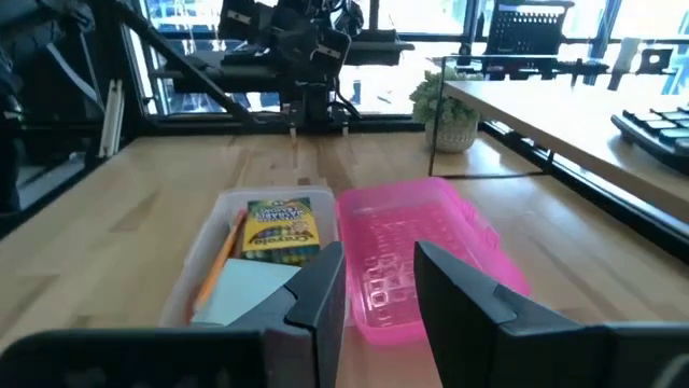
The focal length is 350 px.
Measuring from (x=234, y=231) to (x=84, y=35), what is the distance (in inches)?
30.00

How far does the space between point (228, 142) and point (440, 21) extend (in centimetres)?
299.9

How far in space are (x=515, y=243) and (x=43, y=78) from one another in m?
0.93

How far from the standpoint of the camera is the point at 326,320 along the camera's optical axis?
0.224 feet

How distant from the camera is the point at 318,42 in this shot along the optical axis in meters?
0.52

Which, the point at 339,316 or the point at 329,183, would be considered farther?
the point at 329,183

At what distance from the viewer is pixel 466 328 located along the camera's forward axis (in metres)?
0.07

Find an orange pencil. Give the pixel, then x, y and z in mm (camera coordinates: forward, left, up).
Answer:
(218,264), at (307, 116, -60)

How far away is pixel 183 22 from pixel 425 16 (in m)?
2.25

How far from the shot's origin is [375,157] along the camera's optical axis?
2.027ft

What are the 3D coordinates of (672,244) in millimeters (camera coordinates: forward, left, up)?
(383, -353, -53)

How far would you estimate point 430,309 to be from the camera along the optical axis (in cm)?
9.1

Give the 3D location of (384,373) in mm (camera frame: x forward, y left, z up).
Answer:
(248, -24, -126)

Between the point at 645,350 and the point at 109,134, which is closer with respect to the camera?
the point at 645,350

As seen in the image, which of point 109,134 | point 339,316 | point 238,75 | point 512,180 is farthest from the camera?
point 238,75

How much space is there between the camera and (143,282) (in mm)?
316

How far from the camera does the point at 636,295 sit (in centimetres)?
32.3

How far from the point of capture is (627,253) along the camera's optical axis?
1.248ft
